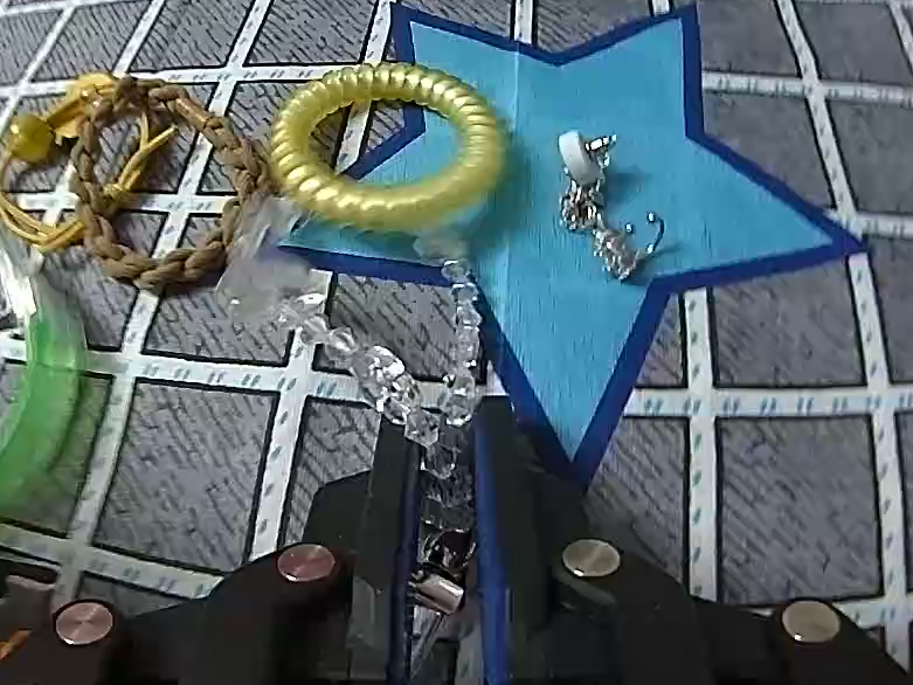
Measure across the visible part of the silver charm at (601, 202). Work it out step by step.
Actual span ≈ 3.3 cm
Opposite edges: (563, 134), (638, 269)
Span in the image = sqrt((638 - 563)^2 + (269 - 134)^2) = 154 px
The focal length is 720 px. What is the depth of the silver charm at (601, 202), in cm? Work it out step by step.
Depth = focal length * actual span / span in the image = 720 * 3.3 / 154 = 15.4 cm
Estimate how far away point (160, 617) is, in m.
0.072
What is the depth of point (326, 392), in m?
0.139
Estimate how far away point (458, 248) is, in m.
0.154
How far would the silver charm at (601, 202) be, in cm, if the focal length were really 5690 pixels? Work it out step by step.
Depth = focal length * actual span / span in the image = 5690 * 3.3 / 154 = 121.9 cm
